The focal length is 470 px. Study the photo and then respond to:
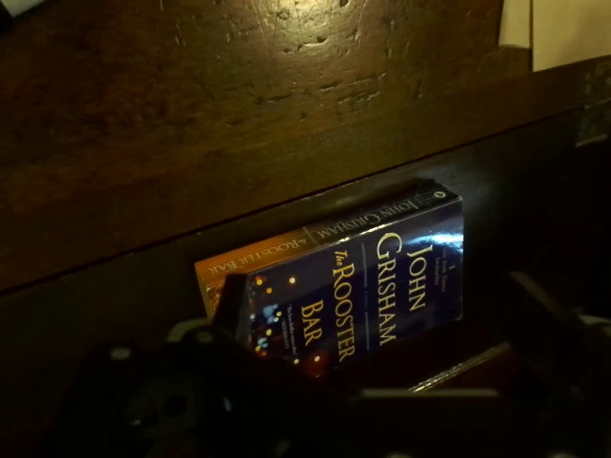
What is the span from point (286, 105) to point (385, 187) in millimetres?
100

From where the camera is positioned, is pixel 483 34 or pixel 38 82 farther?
pixel 483 34

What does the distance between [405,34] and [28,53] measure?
218 millimetres

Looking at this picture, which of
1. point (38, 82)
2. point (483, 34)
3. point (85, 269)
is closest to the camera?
point (38, 82)

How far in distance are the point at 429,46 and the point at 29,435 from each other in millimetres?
366

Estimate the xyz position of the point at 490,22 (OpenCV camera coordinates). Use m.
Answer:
(0.128, -0.143, 0.329)

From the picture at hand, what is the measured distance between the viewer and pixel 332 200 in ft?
1.071

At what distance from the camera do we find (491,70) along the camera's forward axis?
344mm

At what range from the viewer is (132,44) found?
23.8 cm

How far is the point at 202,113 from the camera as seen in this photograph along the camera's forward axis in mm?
267

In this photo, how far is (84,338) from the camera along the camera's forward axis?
0.942 ft

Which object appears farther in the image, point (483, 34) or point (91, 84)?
point (483, 34)

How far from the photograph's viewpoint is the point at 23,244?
25.1 cm

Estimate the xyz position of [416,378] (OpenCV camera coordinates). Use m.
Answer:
(0.106, 0.143, 0.447)

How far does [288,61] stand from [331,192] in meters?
0.092

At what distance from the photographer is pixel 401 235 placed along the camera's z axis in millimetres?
321

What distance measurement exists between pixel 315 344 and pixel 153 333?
111 millimetres

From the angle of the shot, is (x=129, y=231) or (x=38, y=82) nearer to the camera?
(x=38, y=82)

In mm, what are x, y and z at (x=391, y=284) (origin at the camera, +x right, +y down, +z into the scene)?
(62, 40, 336)

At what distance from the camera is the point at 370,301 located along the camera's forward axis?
0.335 m

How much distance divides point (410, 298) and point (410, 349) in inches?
3.73

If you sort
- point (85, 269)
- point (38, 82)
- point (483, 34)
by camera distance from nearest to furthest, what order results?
point (38, 82) → point (85, 269) → point (483, 34)

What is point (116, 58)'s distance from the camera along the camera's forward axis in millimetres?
237
